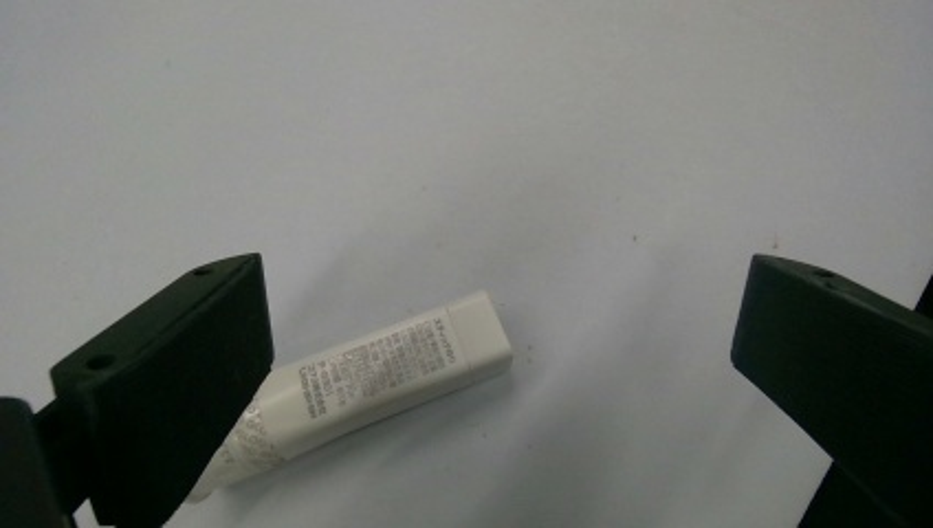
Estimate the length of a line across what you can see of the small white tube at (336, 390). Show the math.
True size: about 2.1 cm
Opposite edges: (321, 355), (353, 430)
Apparent size = sqrt((353 - 321)^2 + (430 - 355)^2) = 82 px
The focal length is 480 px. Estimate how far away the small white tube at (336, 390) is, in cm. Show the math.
Distance = focal length * true size / apparent size = 480 * 2.1 / 82 = 12.3 cm
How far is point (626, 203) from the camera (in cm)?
15.7
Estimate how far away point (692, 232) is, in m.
0.152
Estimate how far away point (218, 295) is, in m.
0.075
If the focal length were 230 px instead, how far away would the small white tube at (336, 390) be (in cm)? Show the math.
Distance = focal length * true size / apparent size = 230 * 2.1 / 82 = 5.9 cm
